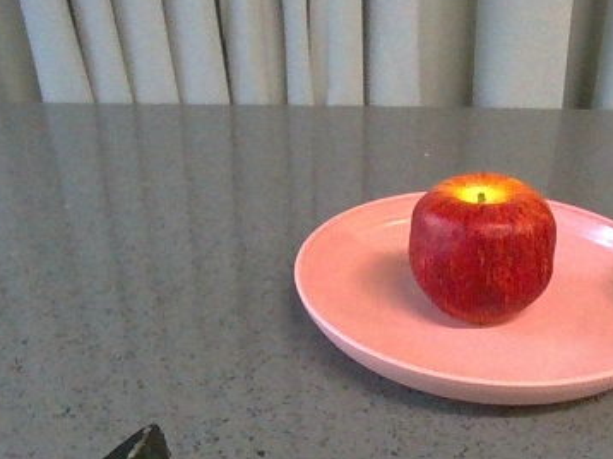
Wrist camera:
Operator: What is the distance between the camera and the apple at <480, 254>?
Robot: 30.5 centimeters
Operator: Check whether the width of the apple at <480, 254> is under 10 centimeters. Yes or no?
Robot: Yes
